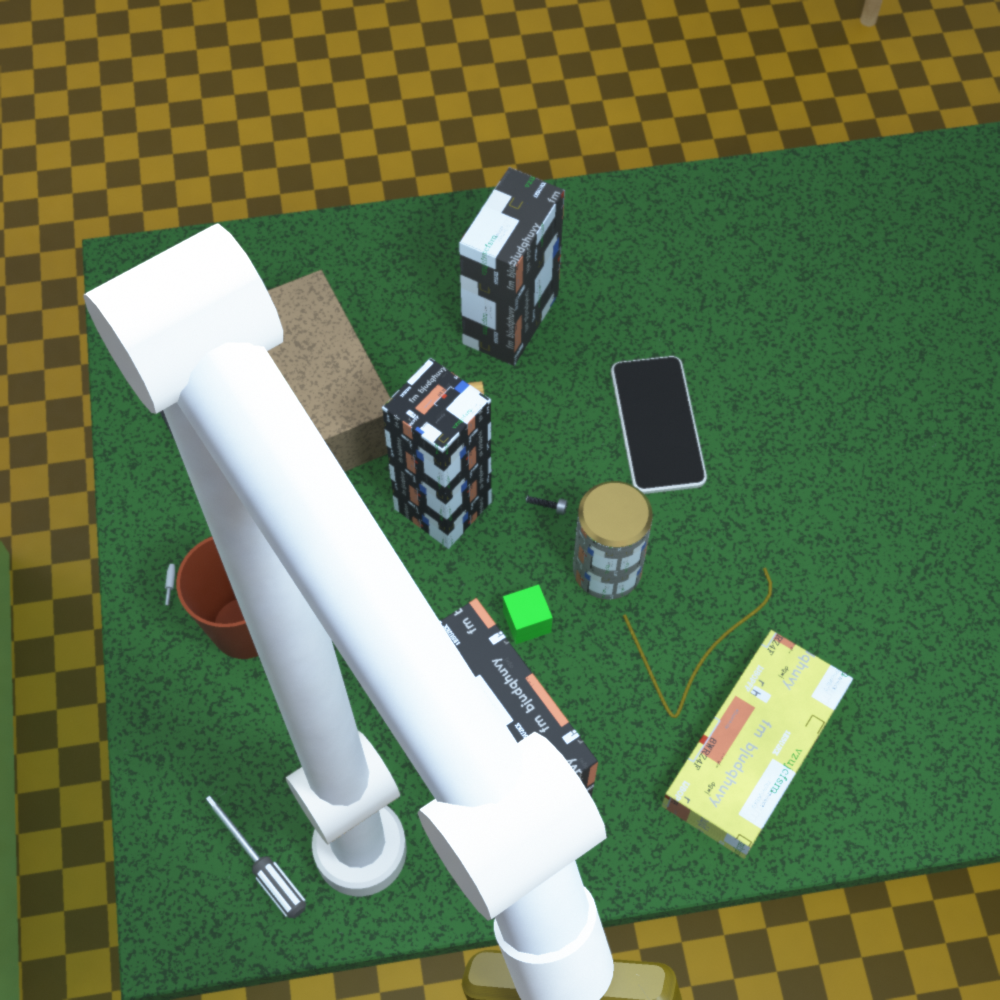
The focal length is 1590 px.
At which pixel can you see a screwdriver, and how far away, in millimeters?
(266,870), 1362 millimeters

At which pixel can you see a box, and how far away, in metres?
[511, 265], 1.470 metres

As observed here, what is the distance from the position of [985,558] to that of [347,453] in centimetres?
62.2

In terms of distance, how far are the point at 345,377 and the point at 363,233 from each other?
24.0 cm

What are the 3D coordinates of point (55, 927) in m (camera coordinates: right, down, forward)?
(-0.577, 0.555, 2.061)

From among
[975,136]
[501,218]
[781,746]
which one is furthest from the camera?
[975,136]

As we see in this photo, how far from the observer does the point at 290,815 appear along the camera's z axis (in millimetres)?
1404

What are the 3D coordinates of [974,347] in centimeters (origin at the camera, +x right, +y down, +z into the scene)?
(48.8, -15.7, 163.3)

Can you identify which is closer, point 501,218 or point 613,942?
point 501,218

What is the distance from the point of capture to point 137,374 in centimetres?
68.4

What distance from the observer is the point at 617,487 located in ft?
4.654

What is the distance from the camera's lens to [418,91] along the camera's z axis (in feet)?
8.911

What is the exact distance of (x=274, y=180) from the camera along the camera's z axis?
262.7 cm

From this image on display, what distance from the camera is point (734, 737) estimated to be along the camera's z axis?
1398 millimetres

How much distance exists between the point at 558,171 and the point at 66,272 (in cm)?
81.8

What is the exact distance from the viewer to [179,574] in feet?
4.571

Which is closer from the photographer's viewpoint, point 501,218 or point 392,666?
point 392,666

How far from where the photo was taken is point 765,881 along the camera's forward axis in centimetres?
137.8

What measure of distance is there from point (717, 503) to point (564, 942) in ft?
2.717
